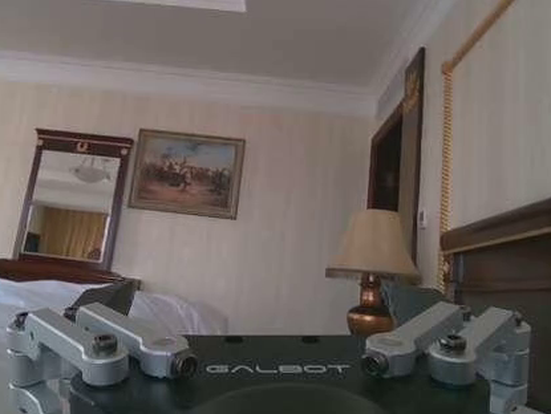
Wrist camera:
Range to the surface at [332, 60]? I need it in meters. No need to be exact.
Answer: roughly 3.53 meters
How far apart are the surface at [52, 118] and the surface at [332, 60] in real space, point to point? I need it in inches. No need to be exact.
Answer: roughly 84 inches
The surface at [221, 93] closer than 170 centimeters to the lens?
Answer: no
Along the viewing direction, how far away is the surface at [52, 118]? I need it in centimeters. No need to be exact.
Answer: roughly 380 centimeters
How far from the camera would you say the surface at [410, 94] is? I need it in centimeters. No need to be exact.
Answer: roughly 286 centimeters
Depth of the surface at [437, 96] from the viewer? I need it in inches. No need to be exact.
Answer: roughly 97 inches
